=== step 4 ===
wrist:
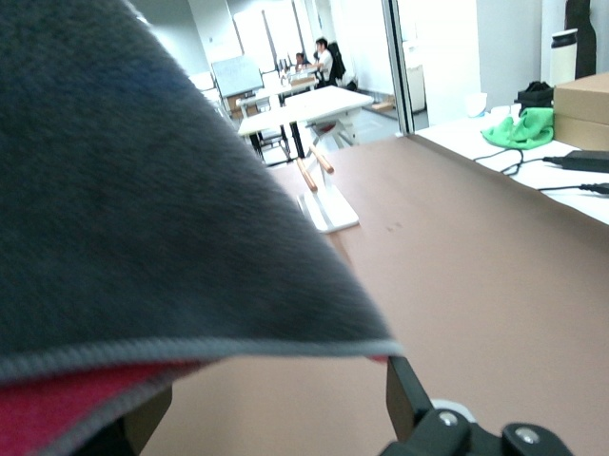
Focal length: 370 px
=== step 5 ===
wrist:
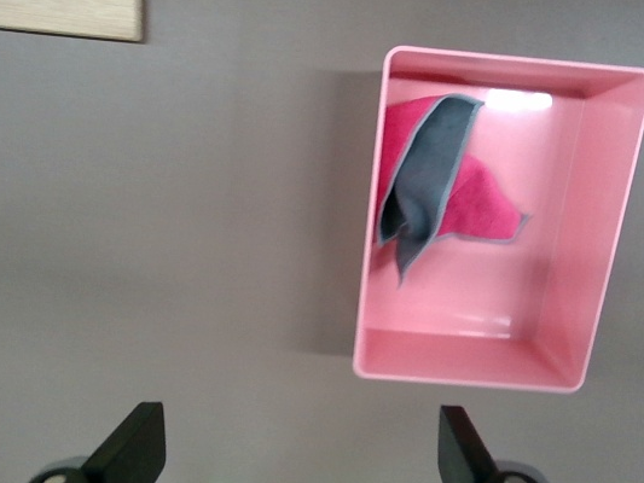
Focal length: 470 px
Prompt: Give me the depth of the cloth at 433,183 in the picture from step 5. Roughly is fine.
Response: 48 cm.

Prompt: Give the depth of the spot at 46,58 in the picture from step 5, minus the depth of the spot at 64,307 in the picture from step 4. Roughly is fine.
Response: 41 cm.

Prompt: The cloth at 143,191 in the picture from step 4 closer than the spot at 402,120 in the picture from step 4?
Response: Yep.

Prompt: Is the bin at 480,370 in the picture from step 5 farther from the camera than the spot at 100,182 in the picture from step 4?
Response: Yep.

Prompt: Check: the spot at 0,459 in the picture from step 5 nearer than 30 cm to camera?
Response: Nope.

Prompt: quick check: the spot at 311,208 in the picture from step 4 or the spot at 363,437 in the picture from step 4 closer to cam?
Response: The spot at 363,437 in the picture from step 4.

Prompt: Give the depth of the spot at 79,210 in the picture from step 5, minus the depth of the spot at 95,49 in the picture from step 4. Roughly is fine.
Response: 45 cm.

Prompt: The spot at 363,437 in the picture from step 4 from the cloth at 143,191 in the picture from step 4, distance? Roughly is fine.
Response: 33 cm.

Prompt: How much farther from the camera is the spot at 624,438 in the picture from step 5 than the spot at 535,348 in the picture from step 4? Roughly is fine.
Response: 21 cm.

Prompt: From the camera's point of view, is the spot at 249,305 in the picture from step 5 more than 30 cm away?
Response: Yep.

